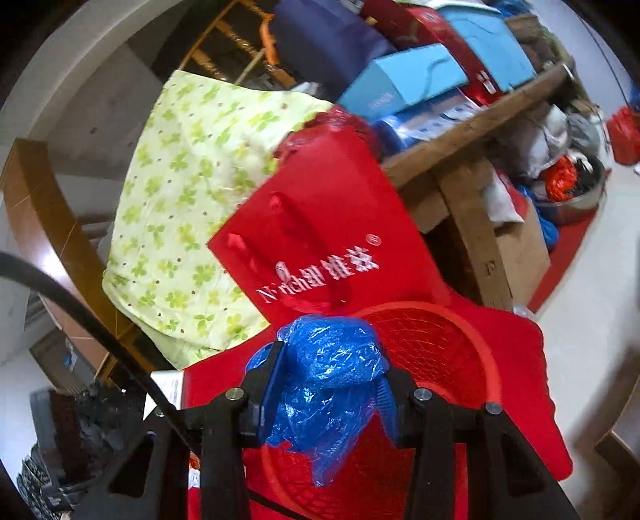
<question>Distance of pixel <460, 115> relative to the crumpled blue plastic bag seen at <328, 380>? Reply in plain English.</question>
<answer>The direct distance between the crumpled blue plastic bag seen at <328, 380> and pixel <460, 115> works out to 0.555 m.</answer>
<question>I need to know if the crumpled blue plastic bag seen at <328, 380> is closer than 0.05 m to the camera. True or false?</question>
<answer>False</answer>
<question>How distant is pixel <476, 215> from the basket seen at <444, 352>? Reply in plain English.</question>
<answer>The distance of the basket seen at <444, 352> from pixel <476, 215> is about 0.360 m.</answer>
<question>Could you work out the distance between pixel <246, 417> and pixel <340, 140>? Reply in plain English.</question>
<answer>The actual distance between pixel <246, 417> and pixel <340, 140> is close to 0.258 m.</answer>
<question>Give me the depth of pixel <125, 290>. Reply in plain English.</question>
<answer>Pixel <125, 290> is at a depth of 1.037 m.</answer>
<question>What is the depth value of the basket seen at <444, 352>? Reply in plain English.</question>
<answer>The camera is separated from the basket seen at <444, 352> by 0.238 m.</answer>
